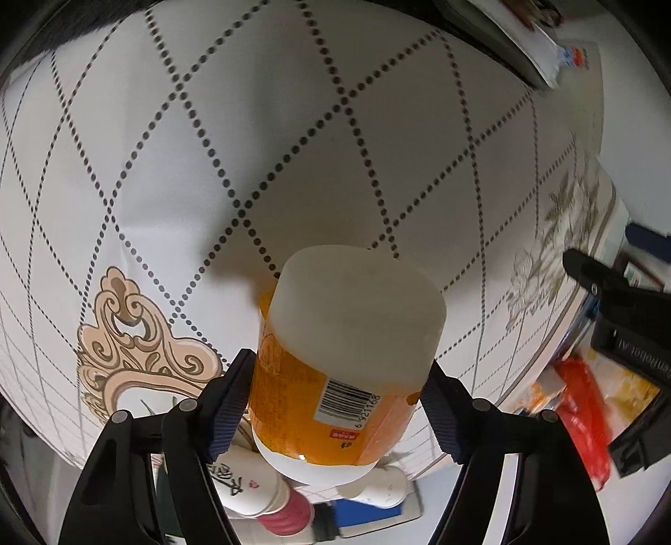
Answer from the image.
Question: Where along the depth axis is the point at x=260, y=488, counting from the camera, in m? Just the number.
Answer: 0.173

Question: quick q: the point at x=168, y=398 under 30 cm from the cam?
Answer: yep

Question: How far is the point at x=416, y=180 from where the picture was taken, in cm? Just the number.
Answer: 10.9

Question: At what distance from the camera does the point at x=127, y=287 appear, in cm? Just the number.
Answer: 10.6

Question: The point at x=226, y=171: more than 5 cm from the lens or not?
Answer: yep

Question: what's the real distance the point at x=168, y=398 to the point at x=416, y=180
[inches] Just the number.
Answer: 8.6

